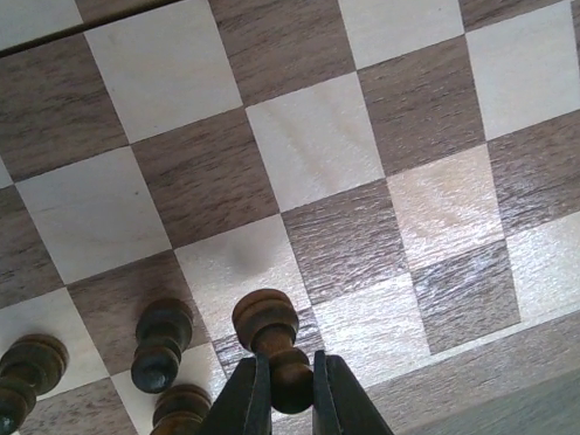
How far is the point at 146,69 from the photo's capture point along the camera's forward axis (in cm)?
11.2

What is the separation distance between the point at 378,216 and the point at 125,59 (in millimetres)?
78

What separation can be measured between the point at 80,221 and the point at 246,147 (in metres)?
0.047

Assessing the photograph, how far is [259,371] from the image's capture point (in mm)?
83

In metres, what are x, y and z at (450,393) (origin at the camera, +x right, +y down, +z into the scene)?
(0.052, 0.057, 0.148)

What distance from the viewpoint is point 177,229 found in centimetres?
12.3

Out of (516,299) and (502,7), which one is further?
(516,299)

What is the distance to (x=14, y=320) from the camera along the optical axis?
4.86 inches

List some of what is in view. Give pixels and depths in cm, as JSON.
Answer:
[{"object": "tiny dark brown wooden chessman", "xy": [268, 323], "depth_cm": 10.5}]

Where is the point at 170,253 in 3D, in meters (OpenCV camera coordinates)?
(-0.033, 0.010, 0.124)

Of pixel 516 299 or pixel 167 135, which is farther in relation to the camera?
pixel 516 299

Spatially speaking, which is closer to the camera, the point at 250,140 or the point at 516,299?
the point at 250,140

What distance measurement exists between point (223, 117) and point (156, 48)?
0.023m

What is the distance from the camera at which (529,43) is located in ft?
0.403

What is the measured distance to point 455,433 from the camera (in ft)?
0.598

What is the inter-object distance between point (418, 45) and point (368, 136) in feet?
0.087

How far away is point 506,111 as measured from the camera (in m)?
0.127

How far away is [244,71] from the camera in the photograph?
11.5cm
